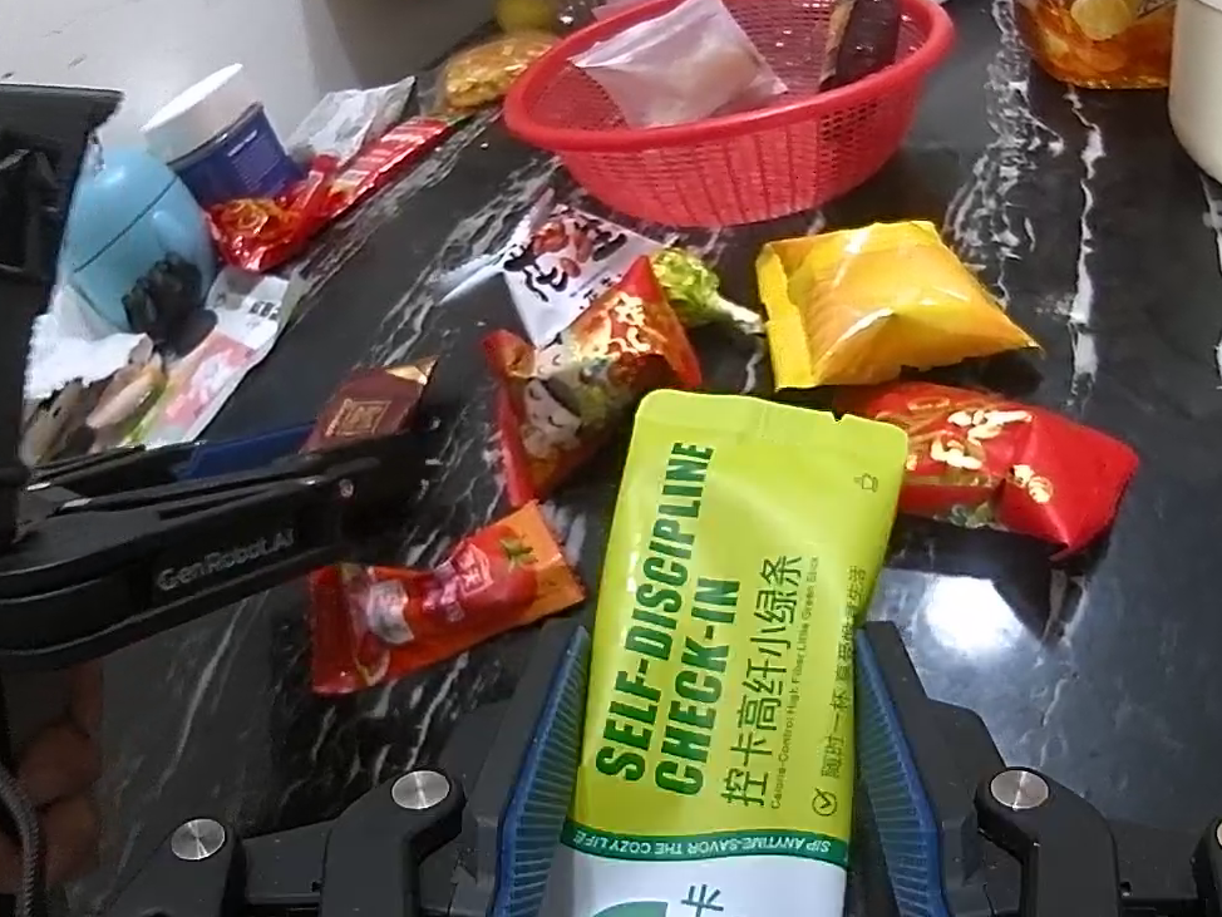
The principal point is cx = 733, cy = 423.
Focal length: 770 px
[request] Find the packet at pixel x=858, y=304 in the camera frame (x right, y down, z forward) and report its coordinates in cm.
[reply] (3.5, -3.5, 19.5)
